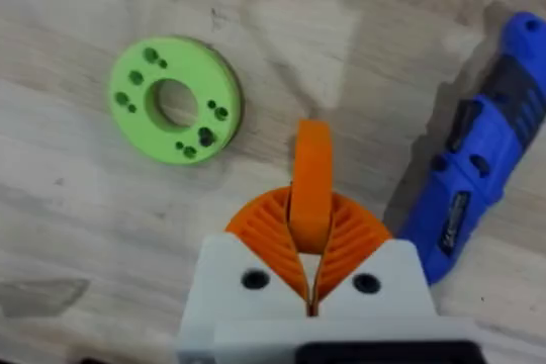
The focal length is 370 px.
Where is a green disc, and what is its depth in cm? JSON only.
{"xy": [161, 60], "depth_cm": 24.4}
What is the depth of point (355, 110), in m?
0.269
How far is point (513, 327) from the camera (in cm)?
34.5
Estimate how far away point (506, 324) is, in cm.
34.4
